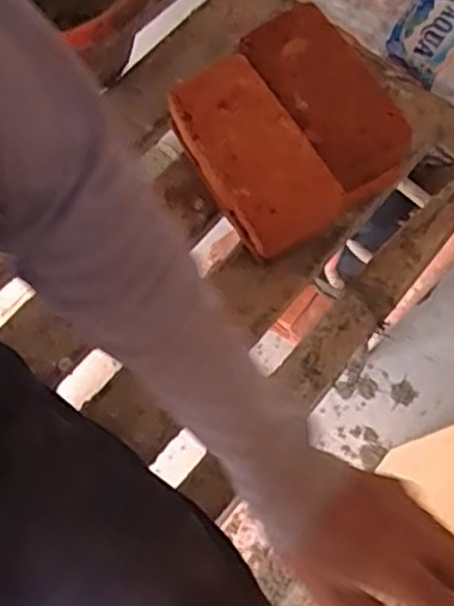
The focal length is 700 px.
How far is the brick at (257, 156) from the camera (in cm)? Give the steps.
Edges: (193, 75), (309, 238)
Actual size ≈ 16.6 cm
Apparent size = √((309 - 193)² + (238 - 75)²) = 200 px
Depth = focal length × actual size / apparent size = 700 × 16.6 / 200 = 58.1 cm
